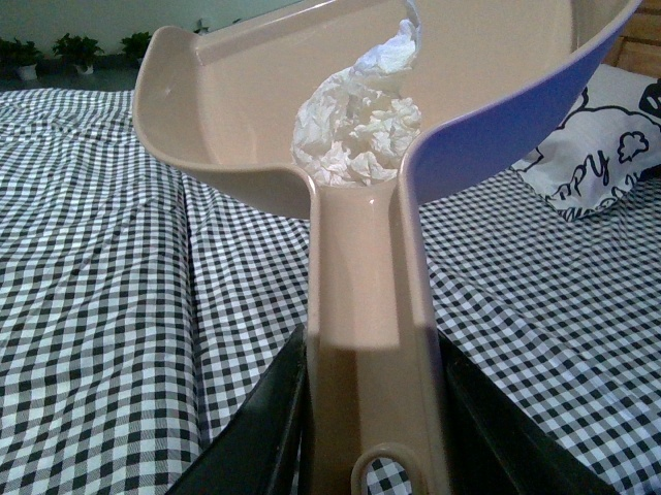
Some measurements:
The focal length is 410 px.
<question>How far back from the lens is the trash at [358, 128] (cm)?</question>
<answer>17.3 cm</answer>
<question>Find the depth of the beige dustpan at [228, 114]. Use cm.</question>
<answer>23.3 cm</answer>
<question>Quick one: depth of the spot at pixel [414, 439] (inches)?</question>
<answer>3.2 in</answer>
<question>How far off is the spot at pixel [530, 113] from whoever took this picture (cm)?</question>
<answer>10.9 cm</answer>
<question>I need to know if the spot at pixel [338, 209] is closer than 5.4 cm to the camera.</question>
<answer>No</answer>
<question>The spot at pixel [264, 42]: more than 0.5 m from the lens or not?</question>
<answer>No</answer>
